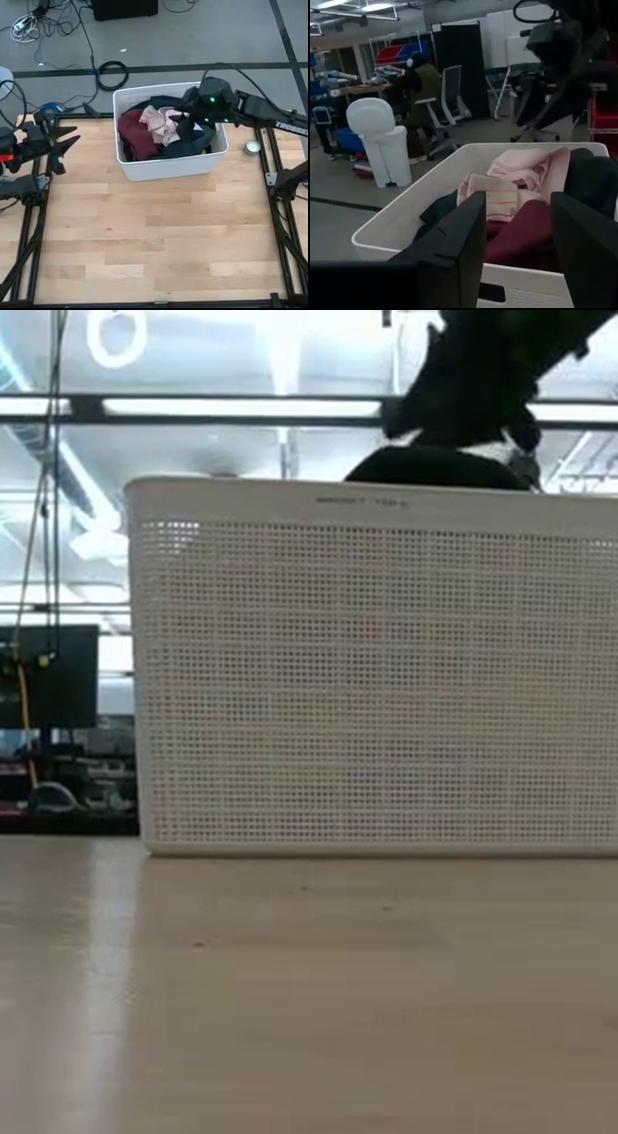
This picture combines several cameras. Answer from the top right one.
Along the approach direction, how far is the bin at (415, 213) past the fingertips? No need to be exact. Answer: Roughly 29 centimetres ahead of the tips.
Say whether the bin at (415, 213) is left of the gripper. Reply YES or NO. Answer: YES
